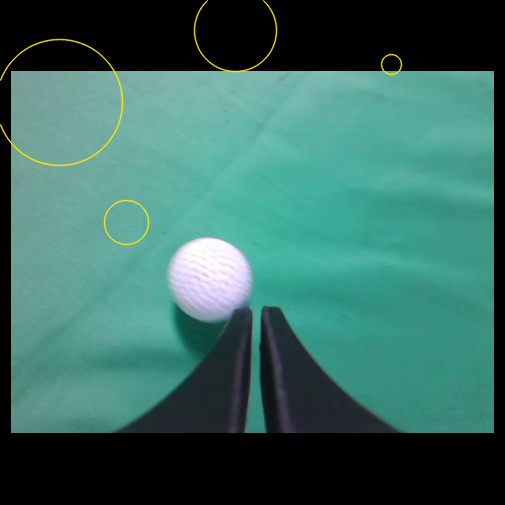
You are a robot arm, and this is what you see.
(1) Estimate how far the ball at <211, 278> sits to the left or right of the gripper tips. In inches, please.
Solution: 0.8in to the left.
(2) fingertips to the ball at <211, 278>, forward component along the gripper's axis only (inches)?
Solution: 1.9in.
